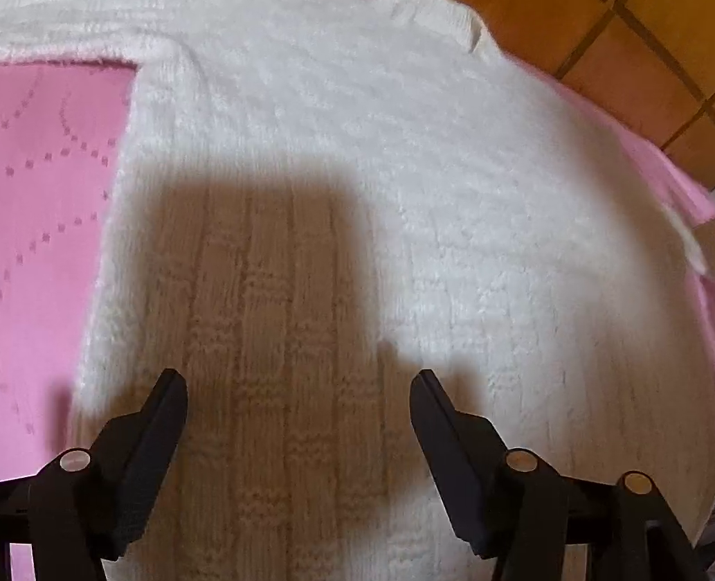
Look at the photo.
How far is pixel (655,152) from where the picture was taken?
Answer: Estimated at 652 millimeters.
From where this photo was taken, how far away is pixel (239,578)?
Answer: About 99 millimeters from the camera.
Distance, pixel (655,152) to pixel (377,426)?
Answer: That's roughly 832 millimeters.
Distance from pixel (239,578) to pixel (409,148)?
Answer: That's roughly 208 millimeters.
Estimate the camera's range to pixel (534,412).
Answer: About 173 millimeters from the camera.
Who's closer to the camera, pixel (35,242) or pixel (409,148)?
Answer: Pixel (35,242) is nearer.
